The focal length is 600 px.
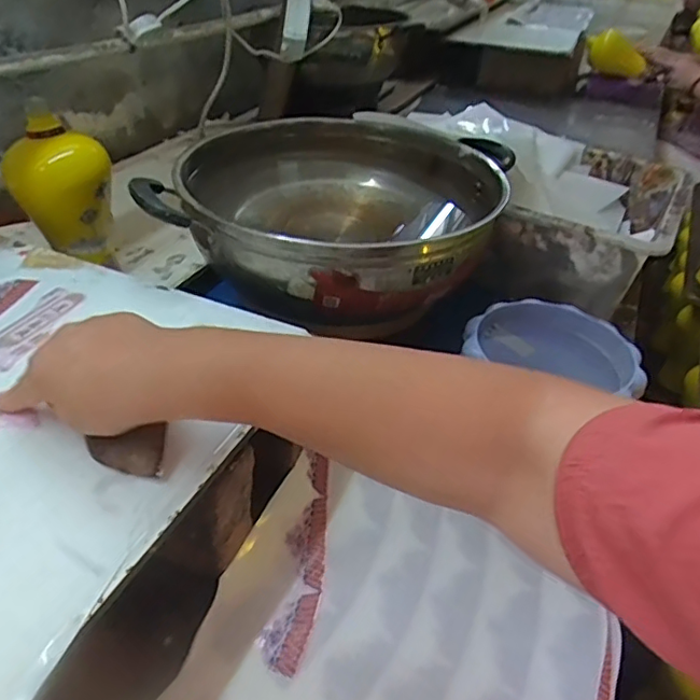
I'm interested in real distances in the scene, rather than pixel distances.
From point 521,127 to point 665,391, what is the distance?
1.941 feet

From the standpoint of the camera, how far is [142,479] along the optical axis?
0.374 m

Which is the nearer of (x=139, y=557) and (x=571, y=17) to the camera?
(x=139, y=557)

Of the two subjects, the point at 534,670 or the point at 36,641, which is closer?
the point at 36,641

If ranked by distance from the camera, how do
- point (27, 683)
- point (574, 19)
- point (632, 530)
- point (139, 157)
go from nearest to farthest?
point (632, 530), point (27, 683), point (139, 157), point (574, 19)

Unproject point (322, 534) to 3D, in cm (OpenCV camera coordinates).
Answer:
(-2.3, 15.3, 50.2)

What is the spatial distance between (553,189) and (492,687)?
2.283 feet

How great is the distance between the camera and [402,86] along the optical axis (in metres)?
1.604

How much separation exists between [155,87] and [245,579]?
0.991 metres

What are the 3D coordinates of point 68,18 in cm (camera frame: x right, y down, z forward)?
(-42.3, -49.7, 90.6)

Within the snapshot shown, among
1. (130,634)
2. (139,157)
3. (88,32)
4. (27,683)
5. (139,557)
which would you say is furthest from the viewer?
(139,157)

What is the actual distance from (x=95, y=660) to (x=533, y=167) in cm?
83.5

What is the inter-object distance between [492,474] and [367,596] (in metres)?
0.210

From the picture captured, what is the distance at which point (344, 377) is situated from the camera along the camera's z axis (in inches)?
12.93

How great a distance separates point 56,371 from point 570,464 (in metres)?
0.290

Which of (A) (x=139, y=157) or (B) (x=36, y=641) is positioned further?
(A) (x=139, y=157)

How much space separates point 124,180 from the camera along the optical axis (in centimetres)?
109.5

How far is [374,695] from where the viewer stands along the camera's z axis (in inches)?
16.01

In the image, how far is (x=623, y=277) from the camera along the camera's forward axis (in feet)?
2.321

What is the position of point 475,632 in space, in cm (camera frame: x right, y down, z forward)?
(9.4, 21.2, 45.2)

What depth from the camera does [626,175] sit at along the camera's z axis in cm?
94.5

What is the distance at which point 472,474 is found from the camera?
12.42 inches

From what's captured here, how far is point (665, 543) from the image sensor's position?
0.778 ft
